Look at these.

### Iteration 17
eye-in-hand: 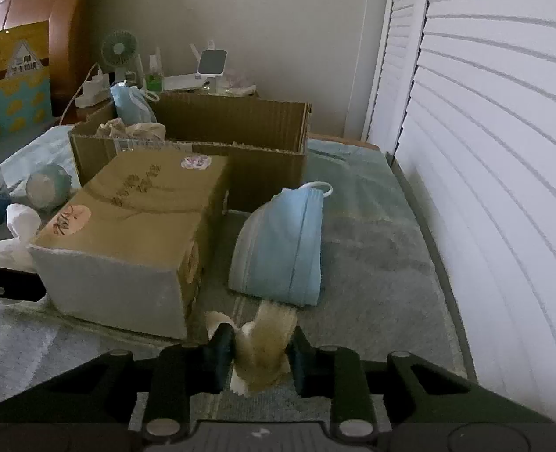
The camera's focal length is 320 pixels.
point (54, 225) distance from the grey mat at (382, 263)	22 cm
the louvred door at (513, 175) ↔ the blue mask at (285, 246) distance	16 cm
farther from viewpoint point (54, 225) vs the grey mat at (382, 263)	The grey mat at (382, 263)
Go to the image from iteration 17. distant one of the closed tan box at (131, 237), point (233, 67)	Point (233, 67)
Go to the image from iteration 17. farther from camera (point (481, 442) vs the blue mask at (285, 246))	The blue mask at (285, 246)

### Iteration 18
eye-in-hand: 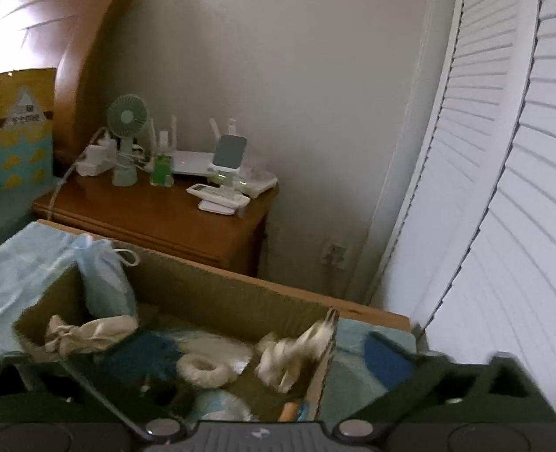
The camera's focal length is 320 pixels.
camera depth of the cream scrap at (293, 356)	24 cm
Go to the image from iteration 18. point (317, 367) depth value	23 cm
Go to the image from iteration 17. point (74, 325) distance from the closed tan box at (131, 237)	8 cm

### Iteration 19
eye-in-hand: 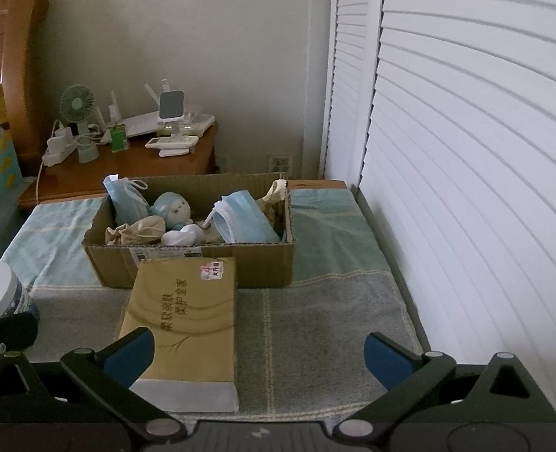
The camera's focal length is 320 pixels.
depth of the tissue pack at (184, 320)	24 cm
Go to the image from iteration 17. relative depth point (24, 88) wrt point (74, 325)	46 cm
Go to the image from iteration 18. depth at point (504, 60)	33 cm
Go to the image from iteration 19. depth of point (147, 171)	69 cm
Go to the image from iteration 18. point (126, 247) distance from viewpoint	28 cm
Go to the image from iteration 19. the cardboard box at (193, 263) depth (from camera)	29 cm
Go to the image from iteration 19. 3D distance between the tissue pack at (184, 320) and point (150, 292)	4 cm
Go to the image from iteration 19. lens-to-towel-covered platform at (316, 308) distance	32 cm
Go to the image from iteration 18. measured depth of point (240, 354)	26 cm
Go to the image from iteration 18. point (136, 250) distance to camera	28 cm
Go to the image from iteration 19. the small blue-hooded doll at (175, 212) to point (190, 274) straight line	13 cm
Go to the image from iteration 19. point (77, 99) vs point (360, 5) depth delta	13 cm
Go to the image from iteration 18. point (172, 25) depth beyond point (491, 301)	50 cm
